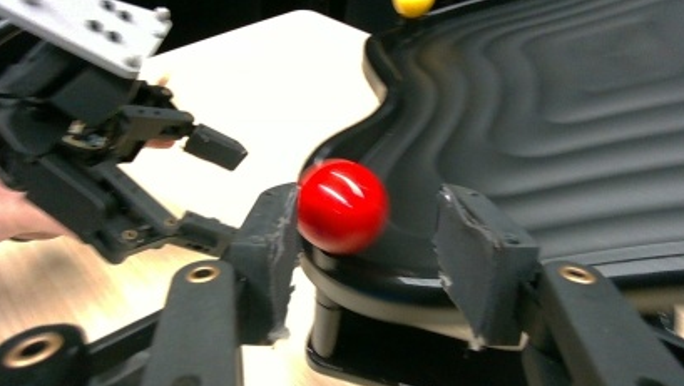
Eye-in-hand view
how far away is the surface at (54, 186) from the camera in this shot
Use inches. 6.3 inches
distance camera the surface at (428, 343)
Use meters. 0.225 meters
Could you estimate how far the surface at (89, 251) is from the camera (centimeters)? 26.4 centimeters
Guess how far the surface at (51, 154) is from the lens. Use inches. 6.4 inches
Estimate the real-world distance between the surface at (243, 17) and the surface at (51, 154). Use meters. 1.362 meters
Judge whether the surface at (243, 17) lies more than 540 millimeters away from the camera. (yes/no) yes
